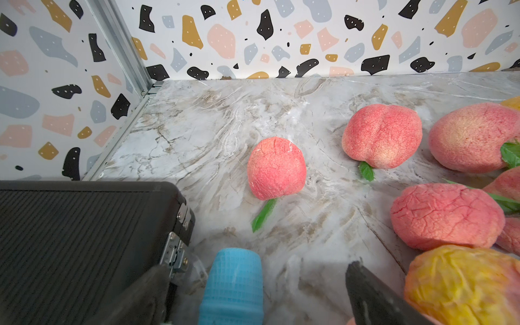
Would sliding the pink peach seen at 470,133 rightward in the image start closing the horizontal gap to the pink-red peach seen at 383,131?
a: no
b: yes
a: no
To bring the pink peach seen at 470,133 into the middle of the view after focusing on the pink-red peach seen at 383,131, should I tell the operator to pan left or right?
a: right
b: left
a: right
